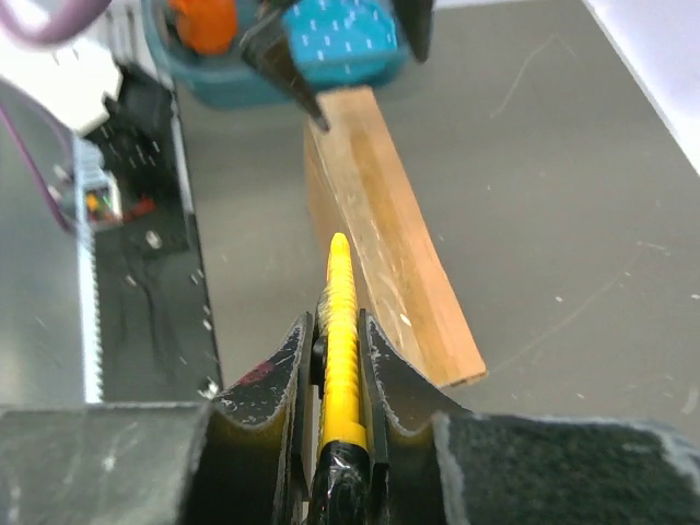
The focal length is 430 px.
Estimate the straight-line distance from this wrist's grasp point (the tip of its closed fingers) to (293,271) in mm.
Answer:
357

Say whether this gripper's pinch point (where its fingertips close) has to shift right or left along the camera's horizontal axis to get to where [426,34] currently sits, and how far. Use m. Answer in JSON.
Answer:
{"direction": "right", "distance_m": 0.058}

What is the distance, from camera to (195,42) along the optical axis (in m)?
0.59

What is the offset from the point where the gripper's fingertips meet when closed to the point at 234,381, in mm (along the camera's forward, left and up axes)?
(297, 117, -100)

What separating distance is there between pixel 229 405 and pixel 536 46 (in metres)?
0.80

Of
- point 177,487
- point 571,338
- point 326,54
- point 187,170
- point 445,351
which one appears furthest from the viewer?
point 326,54

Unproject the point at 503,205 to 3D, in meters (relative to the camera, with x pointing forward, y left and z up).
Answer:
(0.568, -0.204, 0.081)

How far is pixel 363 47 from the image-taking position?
0.64m

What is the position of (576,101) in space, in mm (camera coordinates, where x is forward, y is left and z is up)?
(659, -353, 256)

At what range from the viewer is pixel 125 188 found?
49.0cm

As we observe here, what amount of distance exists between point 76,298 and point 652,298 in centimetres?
68.3

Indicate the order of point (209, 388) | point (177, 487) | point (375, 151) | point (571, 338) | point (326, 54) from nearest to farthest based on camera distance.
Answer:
point (177, 487)
point (375, 151)
point (209, 388)
point (571, 338)
point (326, 54)

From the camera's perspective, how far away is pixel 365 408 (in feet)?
0.26

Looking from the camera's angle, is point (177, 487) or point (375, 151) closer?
point (177, 487)

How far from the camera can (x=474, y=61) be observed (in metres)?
0.67

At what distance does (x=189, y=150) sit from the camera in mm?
553

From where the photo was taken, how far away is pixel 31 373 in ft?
1.40

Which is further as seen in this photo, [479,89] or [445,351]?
[479,89]

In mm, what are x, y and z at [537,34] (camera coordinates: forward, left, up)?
(712, -315, 389)

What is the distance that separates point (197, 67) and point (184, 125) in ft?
0.32

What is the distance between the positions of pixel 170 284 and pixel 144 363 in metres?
0.09

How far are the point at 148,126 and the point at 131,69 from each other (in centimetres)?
5.5

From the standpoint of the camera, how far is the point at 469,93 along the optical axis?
64.1cm

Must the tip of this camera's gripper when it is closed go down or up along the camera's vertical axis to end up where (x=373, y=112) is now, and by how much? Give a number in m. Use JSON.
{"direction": "up", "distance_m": 0.152}

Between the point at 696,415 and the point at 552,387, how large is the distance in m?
0.17

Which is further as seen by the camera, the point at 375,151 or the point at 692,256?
the point at 692,256

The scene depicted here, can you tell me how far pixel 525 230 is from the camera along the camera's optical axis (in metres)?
0.56
